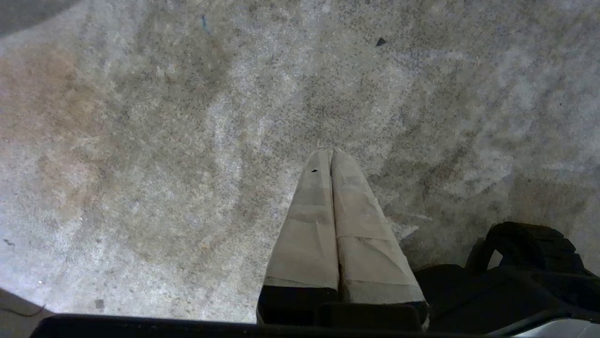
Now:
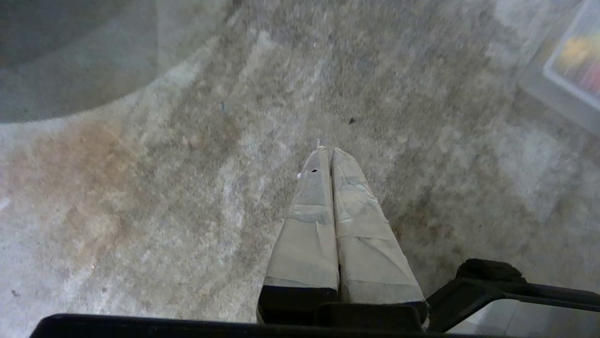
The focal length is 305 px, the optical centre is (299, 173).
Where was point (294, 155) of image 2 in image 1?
[301, 90]
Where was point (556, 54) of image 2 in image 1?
out of view
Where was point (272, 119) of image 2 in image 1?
[272, 39]
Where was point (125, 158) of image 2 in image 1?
[89, 95]
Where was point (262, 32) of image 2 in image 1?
out of view
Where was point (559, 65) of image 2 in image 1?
out of view
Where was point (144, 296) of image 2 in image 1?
[140, 248]
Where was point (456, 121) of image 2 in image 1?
[529, 40]
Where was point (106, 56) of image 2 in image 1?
out of view
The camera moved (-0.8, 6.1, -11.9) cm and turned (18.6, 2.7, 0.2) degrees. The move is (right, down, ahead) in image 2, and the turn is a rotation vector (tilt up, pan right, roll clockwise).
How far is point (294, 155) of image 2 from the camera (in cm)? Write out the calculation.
Same point in image 1: (301, 90)
Lens distortion: small
Without the rotation = (301, 90) rotated by (-18.6, -2.7, -0.2) degrees = (287, 191)
Disparity in y = 191 - 155 = 36 px
Pixels from centre = 191 - 173 = 18 px
Depth = (focal length * move down - pixels from centre * move ahead) / disparity = (305 * 6.1 - 18 * (-11.9)) / 36 = (1860.5 - (-214.2)) / 36 = 2074.7 / 36 = 57.6 cm
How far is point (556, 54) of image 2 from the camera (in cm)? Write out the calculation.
Same point in image 1: out of view, so can't triangulate
Estimated depth: about 52.5 cm
